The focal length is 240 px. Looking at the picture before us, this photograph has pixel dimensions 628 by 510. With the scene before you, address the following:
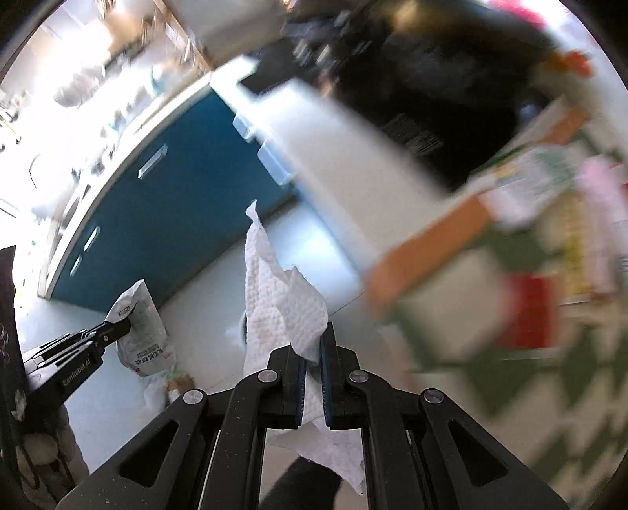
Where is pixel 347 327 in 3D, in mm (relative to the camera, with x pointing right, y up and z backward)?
(121, -226, -868)

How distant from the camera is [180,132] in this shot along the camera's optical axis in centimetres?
58.4

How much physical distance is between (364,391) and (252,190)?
1.016 metres

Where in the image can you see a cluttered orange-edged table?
(471, 219)

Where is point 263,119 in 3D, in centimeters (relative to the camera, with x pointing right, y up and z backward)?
(-6.9, 19.7, -27.6)

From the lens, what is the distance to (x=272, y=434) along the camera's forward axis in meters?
0.103

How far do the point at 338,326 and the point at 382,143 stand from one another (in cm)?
75.7

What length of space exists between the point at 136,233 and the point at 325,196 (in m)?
0.920

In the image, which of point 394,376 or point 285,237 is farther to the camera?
point 285,237

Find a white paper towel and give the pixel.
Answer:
[278,298]

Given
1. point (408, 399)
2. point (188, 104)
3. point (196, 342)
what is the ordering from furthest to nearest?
point (196, 342)
point (188, 104)
point (408, 399)

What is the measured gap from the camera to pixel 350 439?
0.096 meters

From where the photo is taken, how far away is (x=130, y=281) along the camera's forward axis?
37.01 inches

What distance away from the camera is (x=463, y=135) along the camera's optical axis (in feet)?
0.594

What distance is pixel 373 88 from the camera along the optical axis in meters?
0.228

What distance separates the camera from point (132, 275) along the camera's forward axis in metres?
0.919

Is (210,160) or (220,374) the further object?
(220,374)

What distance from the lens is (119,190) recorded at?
592 mm

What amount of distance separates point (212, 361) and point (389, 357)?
0.783 meters
